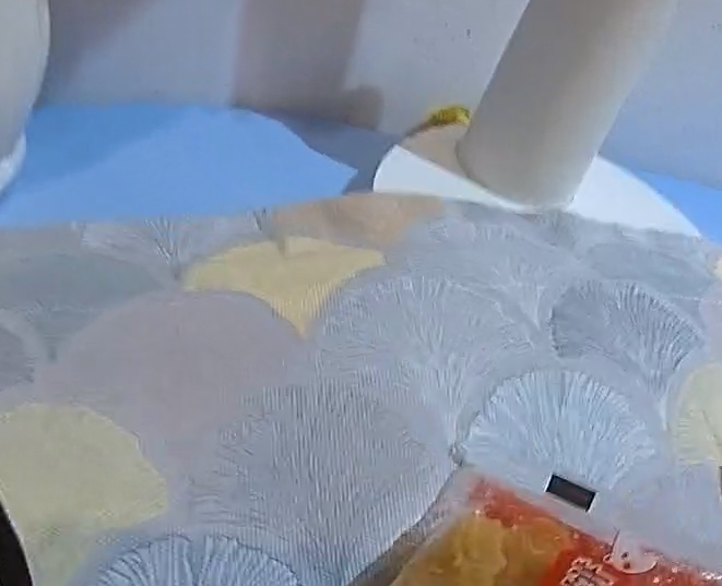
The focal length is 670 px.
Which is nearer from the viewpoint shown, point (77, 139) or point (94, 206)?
point (94, 206)

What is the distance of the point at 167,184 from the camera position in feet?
0.777

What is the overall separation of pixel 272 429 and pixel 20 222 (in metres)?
0.124

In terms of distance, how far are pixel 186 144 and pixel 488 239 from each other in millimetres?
127

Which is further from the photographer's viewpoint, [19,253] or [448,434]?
[19,253]

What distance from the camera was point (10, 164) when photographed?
8.53 inches

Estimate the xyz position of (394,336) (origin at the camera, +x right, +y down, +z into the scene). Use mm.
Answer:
(9, 11, 176)

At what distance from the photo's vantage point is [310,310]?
0.179 metres

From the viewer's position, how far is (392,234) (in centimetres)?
20.5

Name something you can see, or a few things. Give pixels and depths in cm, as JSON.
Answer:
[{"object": "white lamp post", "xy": [572, 69], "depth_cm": 21.2}]

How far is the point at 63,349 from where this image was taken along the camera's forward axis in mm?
157

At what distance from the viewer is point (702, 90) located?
0.306 m

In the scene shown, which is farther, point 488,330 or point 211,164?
point 211,164

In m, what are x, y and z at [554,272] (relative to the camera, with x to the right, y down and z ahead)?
(0.059, -0.007, 0.202)

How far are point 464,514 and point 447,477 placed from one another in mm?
18

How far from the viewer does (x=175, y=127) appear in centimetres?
26.6

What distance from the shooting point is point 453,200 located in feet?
0.753

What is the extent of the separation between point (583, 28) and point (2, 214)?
0.202 metres
